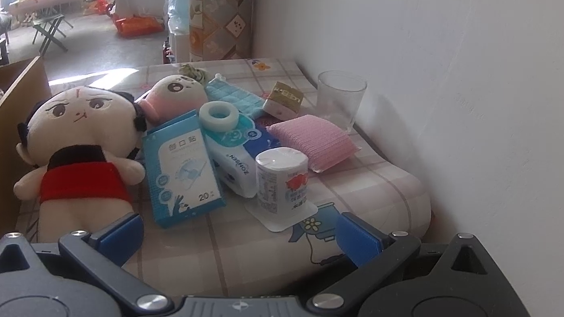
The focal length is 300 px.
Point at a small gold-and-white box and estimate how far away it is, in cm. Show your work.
Pixel: (283, 102)
Edge pixels: (269, 94), (299, 110)
Apparent size = sqrt((299 - 269)^2 + (110 - 94)^2) = 34 px
Actual size ≈ 5.3 cm
Depth = focal length * actual size / apparent size = 300 * 5.3 / 34 = 46.8 cm
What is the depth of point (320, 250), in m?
0.261
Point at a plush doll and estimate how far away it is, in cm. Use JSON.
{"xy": [81, 150], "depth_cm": 26.2}
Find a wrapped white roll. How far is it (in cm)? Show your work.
Pixel: (280, 183)
Edge pixels: (272, 148), (287, 228)
Apparent size = sqrt((287 - 272)^2 + (228 - 148)^2) = 81 px
Actual size ≈ 7.8 cm
Depth = focal length * actual size / apparent size = 300 * 7.8 / 81 = 28.9 cm
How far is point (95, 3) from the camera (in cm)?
283.6
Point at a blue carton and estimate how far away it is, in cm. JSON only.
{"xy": [183, 166], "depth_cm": 29.4}
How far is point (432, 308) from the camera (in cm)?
4.9
